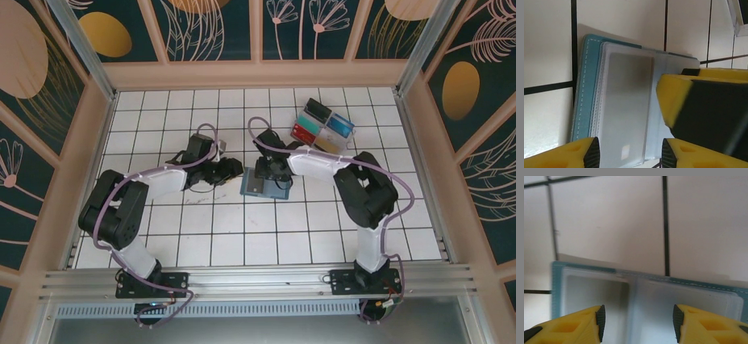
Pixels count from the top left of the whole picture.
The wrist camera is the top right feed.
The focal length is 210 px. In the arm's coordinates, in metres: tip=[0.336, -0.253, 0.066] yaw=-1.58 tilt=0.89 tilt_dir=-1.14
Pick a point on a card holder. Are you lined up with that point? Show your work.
Card holder: pixel (592, 102)
Going straight down, the gripper lands at: (562, 118)
Error right in the image ≈ 0.017 m
Error up in the image ≈ 0.008 m
Image right, in the arm's axes = (cos(yaw), sin(yaw)) = (cos(-1.58), sin(-1.58)) = (-0.009, -1.000)
Image up, in the arm's axes = (-sin(yaw), cos(yaw)) = (1.000, -0.009)
Move = error right * image right + error up * image up = 0.017 * (-0.009, -1.000) + 0.008 * (1.000, -0.009) = (0.008, -0.017) m
New position = tip + move = (0.336, -0.253) + (0.008, -0.017) = (0.344, -0.270) m
Length of the move = sqrt(0.008^2 + (-0.017)^2) = 0.019 m
Lined up (within 0.02 m)? 0.019 < 0.02, so yes
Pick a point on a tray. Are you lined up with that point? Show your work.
Tray: pixel (747, 30)
Going straight down, the gripper lands at: (562, 118)
Error right in the image ≈ 0.318 m
Error up in the image ≈ 0.067 m
Image right, in the arm's axes = (cos(yaw), sin(yaw)) = (cos(-1.58), sin(-1.58)) = (-0.009, -1.000)
Image up, in the arm's axes = (-sin(yaw), cos(yaw)) = (1.000, -0.009)
Move = error right * image right + error up * image up = 0.318 * (-0.009, -1.000) + 0.067 * (1.000, -0.009) = (0.064, -0.319) m
New position = tip + move = (0.336, -0.253) + (0.064, -0.319) = (0.400, -0.572) m
Length of the move = sqrt(0.064^2 + (-0.319)^2) = 0.325 m
Lined up (within 0.02 m)? 0.325 >= 0.02, so no
